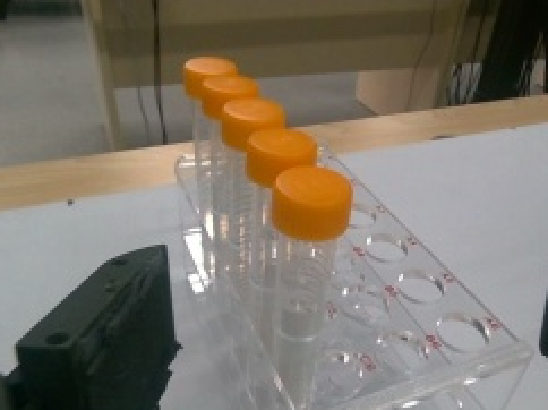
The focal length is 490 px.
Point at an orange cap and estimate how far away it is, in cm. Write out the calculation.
Location: (313, 189)
Opposite edges: (272, 203), (349, 203)
Size in the image = 349 - 272 = 77 px
Actual size ≈ 2.0 cm
Distance = focal length · actual size / size in the image = 490 · 2.0 / 77 = 12.7 cm
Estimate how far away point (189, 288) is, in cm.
27.1
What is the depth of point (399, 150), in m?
0.421
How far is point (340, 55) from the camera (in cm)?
158.5
